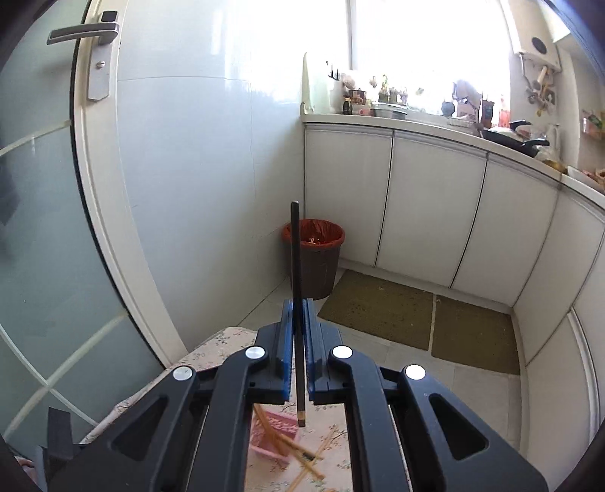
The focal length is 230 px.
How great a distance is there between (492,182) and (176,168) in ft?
3.521

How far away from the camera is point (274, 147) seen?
82.2 centimetres

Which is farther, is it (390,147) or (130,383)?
(390,147)

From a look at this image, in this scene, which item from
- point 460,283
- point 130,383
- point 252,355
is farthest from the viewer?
point 460,283

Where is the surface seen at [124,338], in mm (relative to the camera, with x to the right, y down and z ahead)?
(-357, 182, 357)

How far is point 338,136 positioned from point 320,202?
0.329 metres

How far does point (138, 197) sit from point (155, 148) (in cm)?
12.0

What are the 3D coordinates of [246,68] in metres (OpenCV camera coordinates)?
(-0.164, -0.577, 0.562)

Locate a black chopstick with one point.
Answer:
[295,250]

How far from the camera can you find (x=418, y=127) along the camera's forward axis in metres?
0.707

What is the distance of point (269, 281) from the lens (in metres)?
1.048

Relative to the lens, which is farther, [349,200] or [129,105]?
[349,200]

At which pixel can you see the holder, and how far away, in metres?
(276, 435), 0.285 metres

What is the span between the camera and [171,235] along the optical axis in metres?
0.546

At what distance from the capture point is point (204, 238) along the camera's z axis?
0.653 meters

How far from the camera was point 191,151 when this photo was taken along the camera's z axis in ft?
1.712

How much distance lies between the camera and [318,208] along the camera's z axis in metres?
1.118

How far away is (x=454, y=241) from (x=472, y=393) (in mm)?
632

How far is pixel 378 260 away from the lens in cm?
108.5

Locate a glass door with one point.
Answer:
[45,227]
